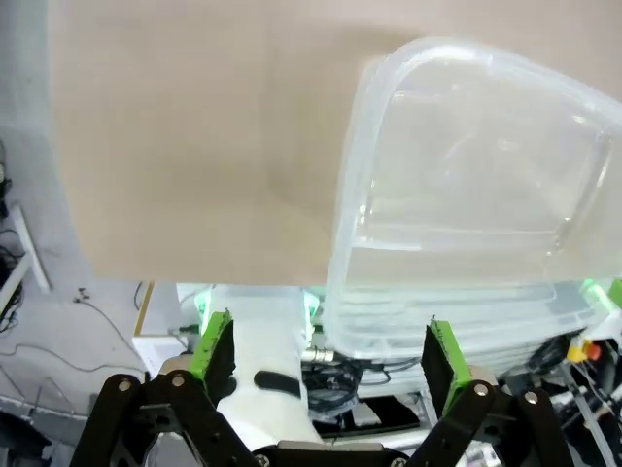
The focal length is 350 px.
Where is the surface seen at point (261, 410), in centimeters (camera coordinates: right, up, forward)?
(-4.9, -17.1, 32.2)

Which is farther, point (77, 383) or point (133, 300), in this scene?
point (77, 383)

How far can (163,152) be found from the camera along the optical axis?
246 millimetres

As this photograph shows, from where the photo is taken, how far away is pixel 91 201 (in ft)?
0.854

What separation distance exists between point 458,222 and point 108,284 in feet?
4.992

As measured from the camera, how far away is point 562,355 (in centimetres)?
76.7

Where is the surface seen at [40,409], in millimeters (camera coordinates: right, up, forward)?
(-2255, -1419, 2056)

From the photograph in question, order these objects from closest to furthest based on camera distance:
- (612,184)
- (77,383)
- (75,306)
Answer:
(612,184), (75,306), (77,383)

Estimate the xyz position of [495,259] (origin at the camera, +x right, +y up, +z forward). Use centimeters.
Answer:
(20.1, -2.2, 34.8)

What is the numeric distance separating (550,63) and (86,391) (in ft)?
8.693

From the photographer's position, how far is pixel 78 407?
1.990m

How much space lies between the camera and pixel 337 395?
0.653 m

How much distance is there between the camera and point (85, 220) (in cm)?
26.9

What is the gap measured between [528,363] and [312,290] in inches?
28.32

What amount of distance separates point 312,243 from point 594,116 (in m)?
0.314

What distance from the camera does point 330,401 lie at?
25.90 inches

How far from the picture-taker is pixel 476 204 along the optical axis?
0.994ft

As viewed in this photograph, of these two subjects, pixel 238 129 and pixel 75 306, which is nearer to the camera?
pixel 238 129

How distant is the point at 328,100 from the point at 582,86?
0.245m

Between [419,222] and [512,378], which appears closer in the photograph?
[419,222]

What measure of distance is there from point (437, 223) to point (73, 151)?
32.3cm

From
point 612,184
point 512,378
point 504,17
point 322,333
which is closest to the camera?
point 504,17

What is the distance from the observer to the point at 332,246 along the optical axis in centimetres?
31.3
